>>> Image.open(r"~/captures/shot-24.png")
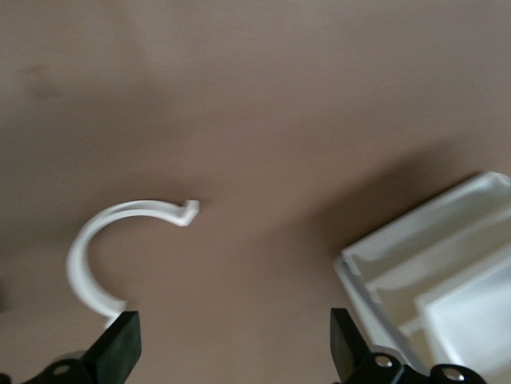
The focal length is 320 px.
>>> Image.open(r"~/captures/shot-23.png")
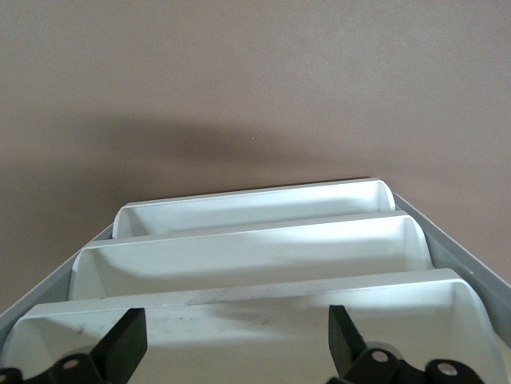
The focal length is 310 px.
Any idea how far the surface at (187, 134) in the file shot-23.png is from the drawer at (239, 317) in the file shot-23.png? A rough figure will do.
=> About 7 in, straight-line.
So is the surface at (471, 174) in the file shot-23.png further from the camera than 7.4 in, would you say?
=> Yes
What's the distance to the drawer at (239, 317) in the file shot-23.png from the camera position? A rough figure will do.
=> Roughly 7 in.
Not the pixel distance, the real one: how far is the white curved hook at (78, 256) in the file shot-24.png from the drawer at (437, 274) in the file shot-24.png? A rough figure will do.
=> Around 17 in.
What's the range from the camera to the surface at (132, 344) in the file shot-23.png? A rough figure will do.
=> 5 in, roughly.
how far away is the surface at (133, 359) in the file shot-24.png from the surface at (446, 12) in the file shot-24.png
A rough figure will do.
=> The distance is about 18 in.
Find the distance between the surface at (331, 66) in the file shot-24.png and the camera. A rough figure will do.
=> 14 in, roughly.
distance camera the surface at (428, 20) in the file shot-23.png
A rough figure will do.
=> Looks like 10 in.
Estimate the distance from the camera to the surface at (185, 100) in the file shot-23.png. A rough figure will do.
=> The depth is 11 in.
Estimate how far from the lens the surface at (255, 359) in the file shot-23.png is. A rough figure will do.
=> Roughly 7 in from the viewpoint.
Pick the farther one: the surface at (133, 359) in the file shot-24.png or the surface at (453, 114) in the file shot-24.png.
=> The surface at (453, 114) in the file shot-24.png, by depth.
